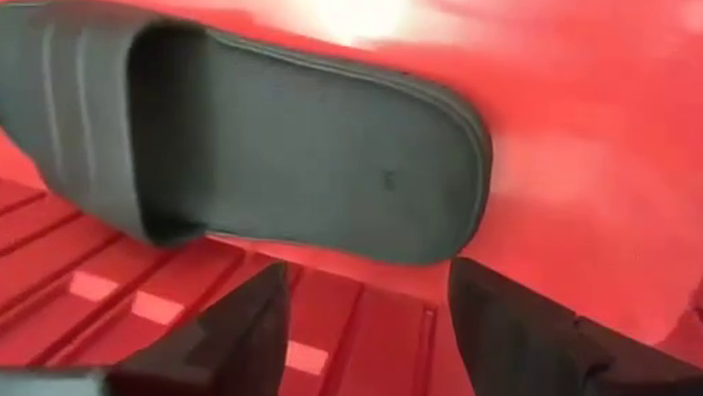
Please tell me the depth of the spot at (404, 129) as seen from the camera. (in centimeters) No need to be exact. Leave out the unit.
17

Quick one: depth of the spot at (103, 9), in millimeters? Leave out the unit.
179

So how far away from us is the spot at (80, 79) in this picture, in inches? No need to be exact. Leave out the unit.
7

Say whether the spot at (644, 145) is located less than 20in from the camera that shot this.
yes

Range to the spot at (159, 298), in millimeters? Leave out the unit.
183

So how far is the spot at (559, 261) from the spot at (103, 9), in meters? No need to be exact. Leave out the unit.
0.22

